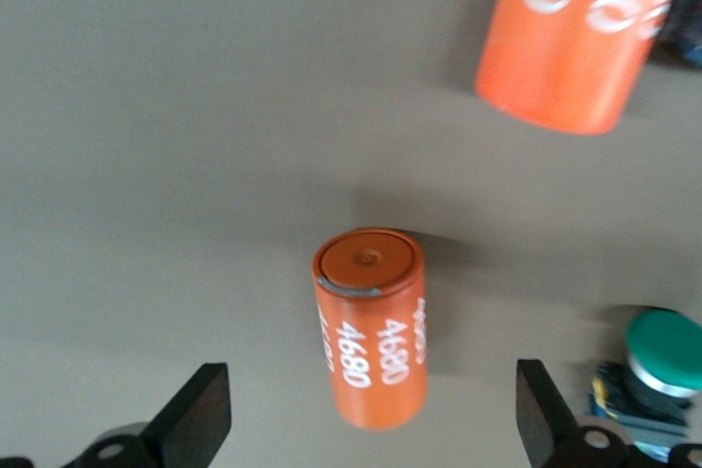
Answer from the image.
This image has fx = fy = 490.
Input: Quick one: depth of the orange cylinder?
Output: 18.8 cm
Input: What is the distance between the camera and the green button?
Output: 19.3 cm
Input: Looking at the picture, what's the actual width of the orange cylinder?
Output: 4.3 cm
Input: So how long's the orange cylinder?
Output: 9.1 cm
